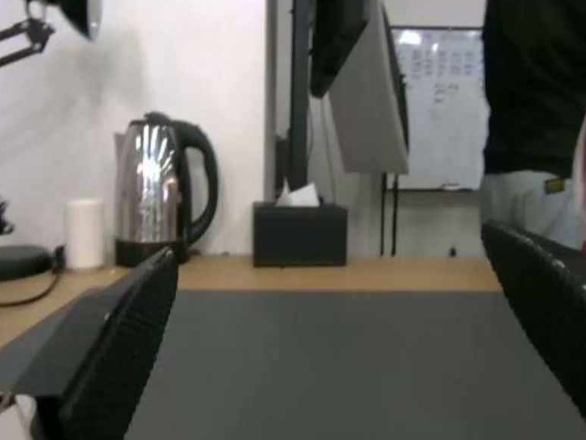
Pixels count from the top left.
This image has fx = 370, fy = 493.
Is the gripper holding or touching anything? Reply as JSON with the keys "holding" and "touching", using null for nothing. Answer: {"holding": null, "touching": null}
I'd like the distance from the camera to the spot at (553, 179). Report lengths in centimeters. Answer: Approx. 109.4 cm
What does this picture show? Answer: A gripper's two dark fingers are open over a dark grey surface on a wooden table, with a metal kettle, a white cylinder and a black tissue box behind, and a person and a whiteboard in the background.
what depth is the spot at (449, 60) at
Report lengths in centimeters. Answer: Approx. 255.4 cm
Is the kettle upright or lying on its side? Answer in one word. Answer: Upright
